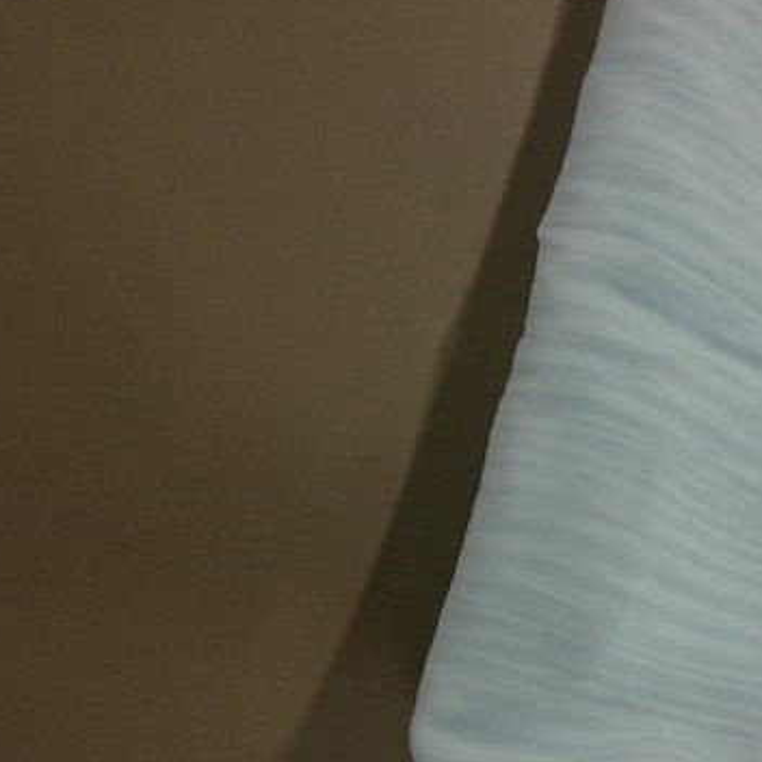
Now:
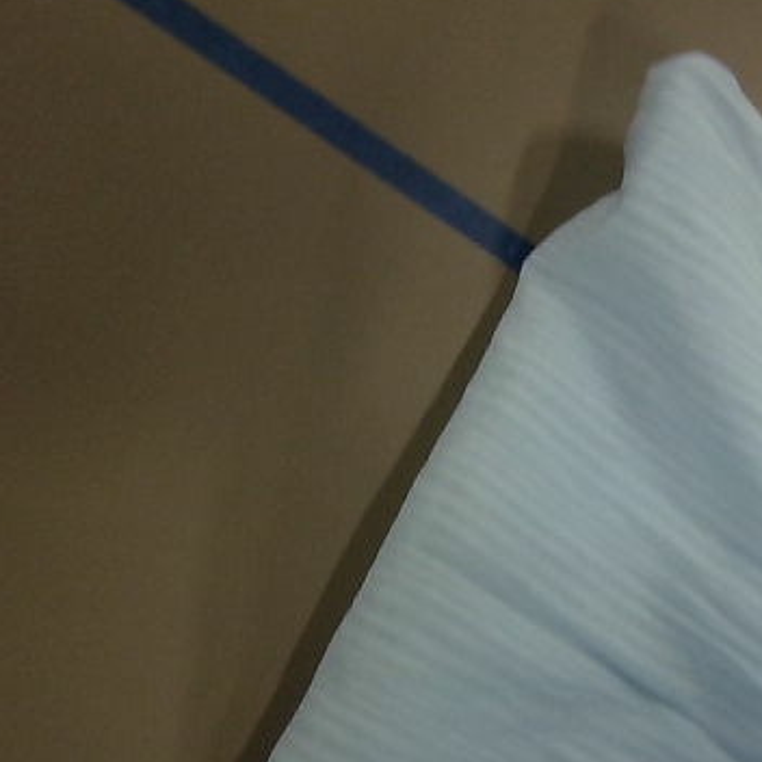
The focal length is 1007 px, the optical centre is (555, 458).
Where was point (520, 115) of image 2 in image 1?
out of view
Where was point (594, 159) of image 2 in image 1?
out of view
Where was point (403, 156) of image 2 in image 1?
out of view
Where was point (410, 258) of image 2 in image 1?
out of view
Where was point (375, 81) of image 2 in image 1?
out of view
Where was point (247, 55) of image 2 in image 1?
out of view
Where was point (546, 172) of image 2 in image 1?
out of view
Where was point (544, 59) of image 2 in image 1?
out of view
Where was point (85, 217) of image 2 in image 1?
out of view
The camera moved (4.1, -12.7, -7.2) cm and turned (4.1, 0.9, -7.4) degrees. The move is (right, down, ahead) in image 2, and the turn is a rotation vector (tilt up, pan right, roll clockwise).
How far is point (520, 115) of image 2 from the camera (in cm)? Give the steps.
Match in image 1: out of view, so can't triangulate
Depth by eye ≈ 29.1 cm
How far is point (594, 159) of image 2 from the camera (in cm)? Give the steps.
Match in image 1: out of view, so can't triangulate
Depth by eye ≈ 29.8 cm
